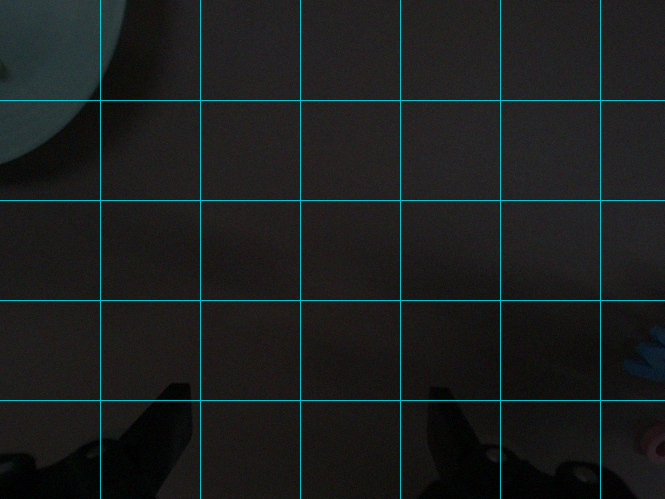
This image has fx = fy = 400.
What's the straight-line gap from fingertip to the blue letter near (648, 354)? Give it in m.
0.254
